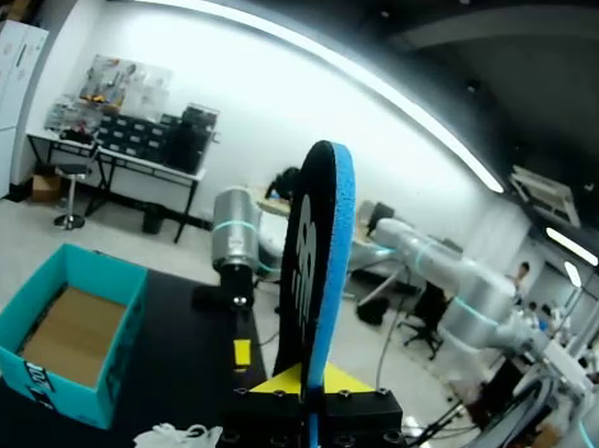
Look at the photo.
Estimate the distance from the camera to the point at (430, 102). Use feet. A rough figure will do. 10 ft
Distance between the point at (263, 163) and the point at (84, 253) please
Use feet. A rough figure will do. 9 ft
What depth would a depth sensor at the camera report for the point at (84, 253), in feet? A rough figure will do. 2 ft
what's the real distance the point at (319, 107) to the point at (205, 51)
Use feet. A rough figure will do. 5 ft
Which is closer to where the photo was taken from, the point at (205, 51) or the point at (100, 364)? The point at (100, 364)
